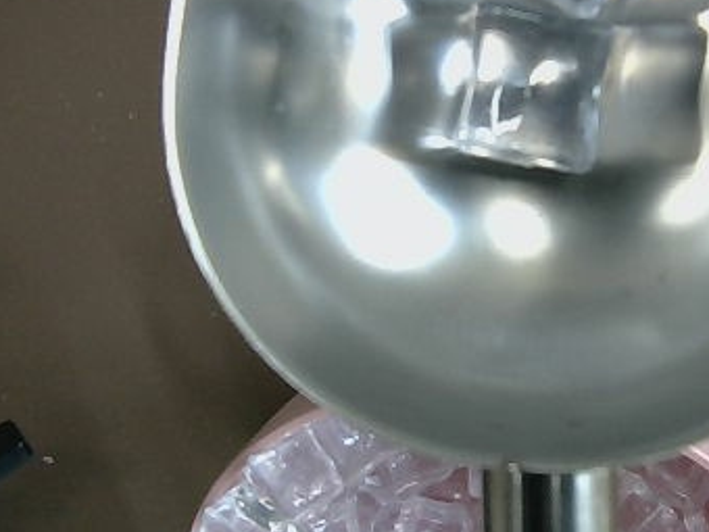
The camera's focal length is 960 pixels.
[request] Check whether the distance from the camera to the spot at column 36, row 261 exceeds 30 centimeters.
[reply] yes
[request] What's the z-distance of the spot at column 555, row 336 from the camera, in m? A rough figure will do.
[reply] 0.12 meters, roughly.
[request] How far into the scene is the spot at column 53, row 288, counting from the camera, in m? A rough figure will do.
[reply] The camera is 0.39 meters from the spot at column 53, row 288.
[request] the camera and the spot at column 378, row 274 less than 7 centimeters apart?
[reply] no
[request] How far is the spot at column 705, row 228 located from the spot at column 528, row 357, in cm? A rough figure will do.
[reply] Looks like 3 centimeters.
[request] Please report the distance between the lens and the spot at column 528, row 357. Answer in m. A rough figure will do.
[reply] Depth: 0.12 meters.
